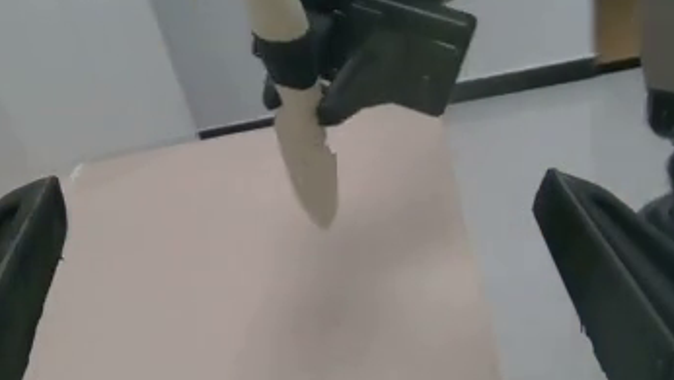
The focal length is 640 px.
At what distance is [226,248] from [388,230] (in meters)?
0.203

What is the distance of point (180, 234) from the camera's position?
84.5cm

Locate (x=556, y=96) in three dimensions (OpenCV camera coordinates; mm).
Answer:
(858, -365, 2665)

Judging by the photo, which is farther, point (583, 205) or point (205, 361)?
point (205, 361)

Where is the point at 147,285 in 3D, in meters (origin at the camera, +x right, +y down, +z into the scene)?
(-0.233, 0.117, 0.751)

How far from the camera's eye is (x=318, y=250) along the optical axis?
751 mm

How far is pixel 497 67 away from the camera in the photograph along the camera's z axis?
8.473 ft

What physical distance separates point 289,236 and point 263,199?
0.117m

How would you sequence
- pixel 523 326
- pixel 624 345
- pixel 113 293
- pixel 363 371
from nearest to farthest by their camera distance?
pixel 624 345, pixel 363 371, pixel 113 293, pixel 523 326

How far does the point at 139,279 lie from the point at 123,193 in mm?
256

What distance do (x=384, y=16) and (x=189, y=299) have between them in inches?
18.45

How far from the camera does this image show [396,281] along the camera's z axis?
67.5 cm

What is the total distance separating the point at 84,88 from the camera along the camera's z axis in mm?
1159

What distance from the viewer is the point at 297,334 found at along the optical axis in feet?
2.064

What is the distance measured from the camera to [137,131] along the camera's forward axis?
137.4 cm

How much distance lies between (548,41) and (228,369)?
227.1 centimetres

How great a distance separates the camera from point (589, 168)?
7.151 feet

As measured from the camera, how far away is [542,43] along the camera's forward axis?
100.62 inches

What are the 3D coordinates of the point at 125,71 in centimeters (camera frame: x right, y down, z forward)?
(-46.4, -26.0, 135.9)

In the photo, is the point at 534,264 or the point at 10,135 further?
the point at 534,264

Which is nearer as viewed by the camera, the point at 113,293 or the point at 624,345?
the point at 624,345

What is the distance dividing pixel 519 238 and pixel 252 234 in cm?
132.4

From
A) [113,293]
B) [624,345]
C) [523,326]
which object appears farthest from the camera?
[523,326]
